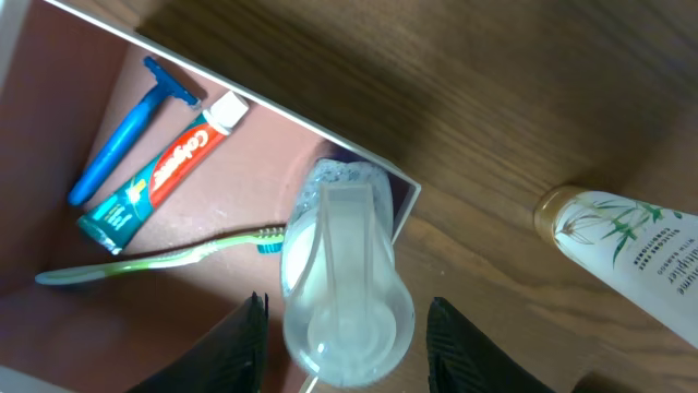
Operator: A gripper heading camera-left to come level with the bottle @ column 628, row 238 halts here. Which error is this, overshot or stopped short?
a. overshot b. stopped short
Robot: a.
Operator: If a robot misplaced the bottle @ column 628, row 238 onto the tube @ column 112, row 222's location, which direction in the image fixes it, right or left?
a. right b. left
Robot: a.
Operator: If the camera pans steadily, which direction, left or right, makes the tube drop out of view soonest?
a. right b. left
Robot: a.
